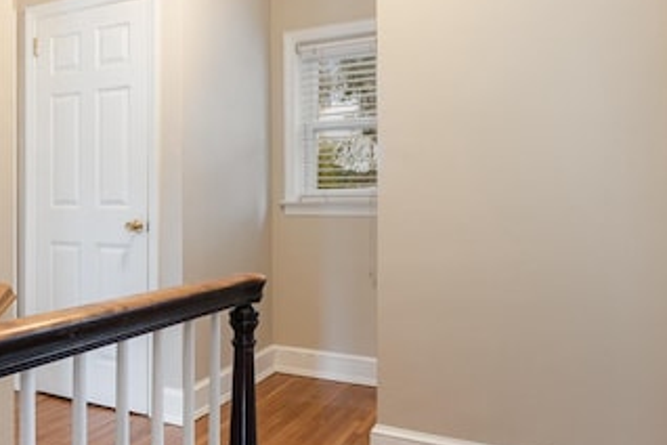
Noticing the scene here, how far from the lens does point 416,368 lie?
7.48 feet

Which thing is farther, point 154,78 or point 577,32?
point 154,78

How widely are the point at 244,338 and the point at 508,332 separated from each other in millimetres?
1300

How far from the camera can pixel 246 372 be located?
3.85 feet

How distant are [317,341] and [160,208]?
1.36m

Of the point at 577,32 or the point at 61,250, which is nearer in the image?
the point at 577,32

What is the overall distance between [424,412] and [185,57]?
193 centimetres

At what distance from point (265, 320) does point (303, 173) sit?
0.95 metres

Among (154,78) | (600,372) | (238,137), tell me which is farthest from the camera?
(238,137)

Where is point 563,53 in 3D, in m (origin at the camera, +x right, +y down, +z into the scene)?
(0.77, -0.59, 2.08)

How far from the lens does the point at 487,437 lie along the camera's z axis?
2186 mm

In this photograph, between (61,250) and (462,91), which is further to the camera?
(61,250)

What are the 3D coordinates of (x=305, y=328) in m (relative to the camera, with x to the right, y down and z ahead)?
(-0.20, 0.66, 3.52)

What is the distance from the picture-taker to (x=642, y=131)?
2.01 m

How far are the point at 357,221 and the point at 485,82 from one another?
4.59ft

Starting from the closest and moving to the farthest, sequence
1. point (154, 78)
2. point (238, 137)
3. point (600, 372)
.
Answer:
point (600, 372) → point (154, 78) → point (238, 137)

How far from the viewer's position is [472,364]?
7.24ft

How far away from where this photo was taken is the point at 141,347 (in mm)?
2642

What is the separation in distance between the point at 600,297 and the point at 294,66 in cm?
225

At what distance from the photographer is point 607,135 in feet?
6.71

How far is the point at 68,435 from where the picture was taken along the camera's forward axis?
241 cm

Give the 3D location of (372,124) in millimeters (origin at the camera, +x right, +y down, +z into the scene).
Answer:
(204, -582, 3407)

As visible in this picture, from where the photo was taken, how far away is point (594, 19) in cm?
205
